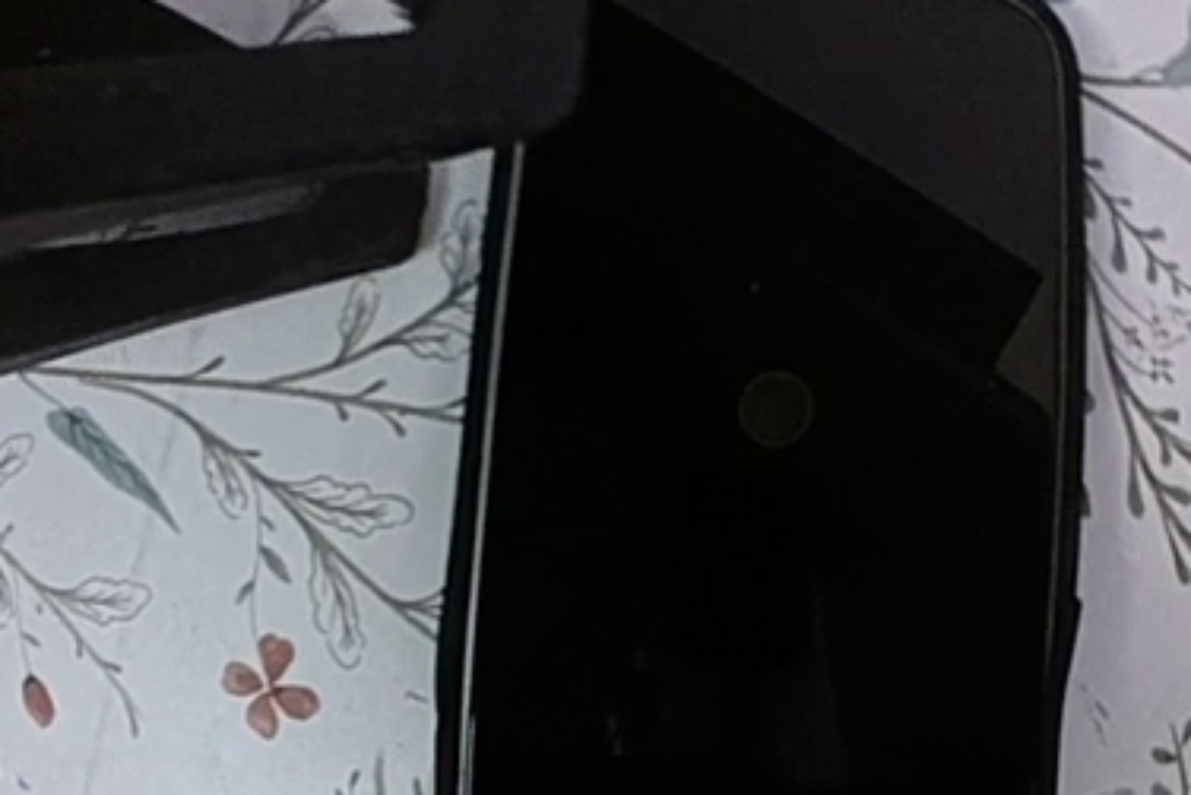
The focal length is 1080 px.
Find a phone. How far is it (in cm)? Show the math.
Location: (764, 597)
Opposite edges: (460, 496), (1074, 564)
Size in the image = sqrt((1074 - 460)^2 + (564 - 496)^2) = 618 px
True size ≈ 7.9 cm
Depth = focal length * true size / size in the image = 1080 * 7.9 / 618 = 13.8 cm
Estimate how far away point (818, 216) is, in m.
0.136
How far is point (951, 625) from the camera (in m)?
0.129
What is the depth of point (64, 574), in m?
0.148
